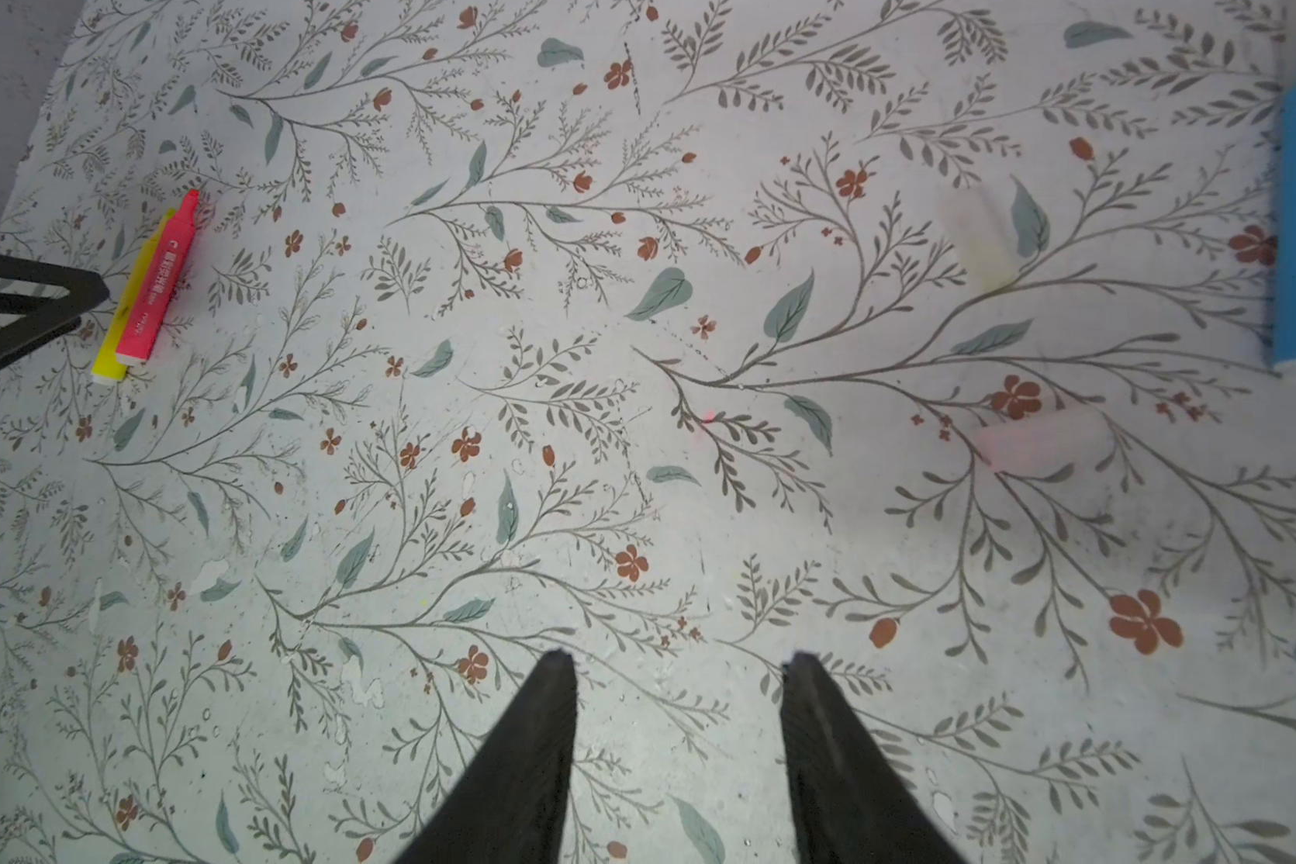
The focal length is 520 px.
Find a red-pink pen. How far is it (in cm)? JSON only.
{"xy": [133, 348], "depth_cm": 35.3}
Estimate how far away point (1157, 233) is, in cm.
18.8
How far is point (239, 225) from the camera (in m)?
0.361
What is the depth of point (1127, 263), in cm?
18.9
